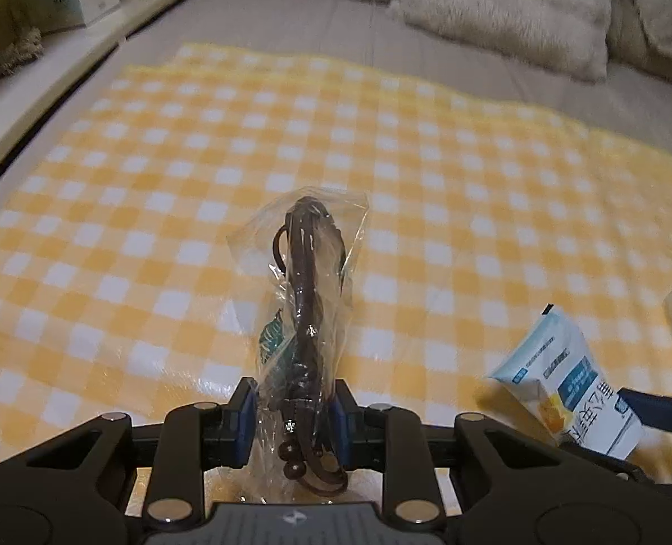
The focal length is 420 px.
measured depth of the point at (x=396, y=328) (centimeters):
23.8
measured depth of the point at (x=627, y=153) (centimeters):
39.8
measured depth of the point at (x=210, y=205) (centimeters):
27.7
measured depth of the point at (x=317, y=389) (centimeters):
13.0
